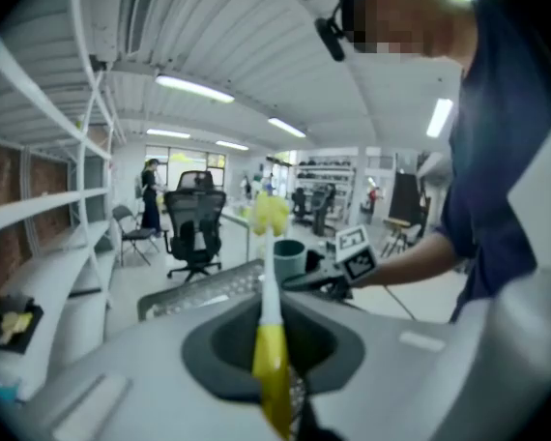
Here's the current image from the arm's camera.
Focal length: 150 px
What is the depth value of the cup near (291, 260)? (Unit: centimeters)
27.0 centimeters from the camera.
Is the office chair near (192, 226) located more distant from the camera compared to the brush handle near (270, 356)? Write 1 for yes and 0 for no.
1
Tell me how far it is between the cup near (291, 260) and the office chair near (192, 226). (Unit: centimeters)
Estimated: 119.3 centimeters.
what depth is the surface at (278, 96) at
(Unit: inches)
Depth: 90.2 inches.
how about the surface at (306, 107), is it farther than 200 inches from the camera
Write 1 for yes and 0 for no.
0
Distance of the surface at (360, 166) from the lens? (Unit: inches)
Depth: 143.7 inches.
